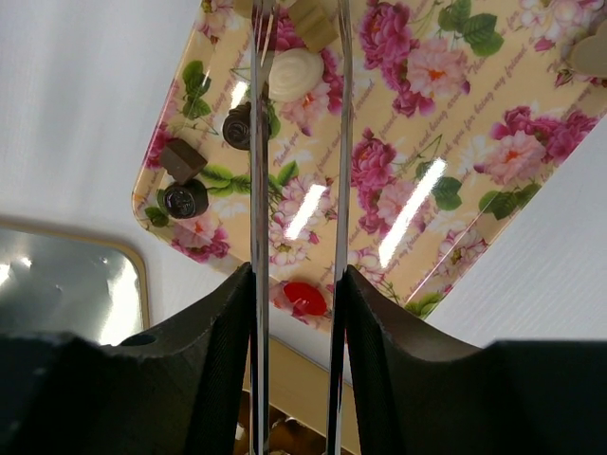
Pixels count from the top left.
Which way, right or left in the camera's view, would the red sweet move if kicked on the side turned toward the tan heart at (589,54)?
Left.
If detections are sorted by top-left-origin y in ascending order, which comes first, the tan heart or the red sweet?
The tan heart.
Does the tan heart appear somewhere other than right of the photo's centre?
No.
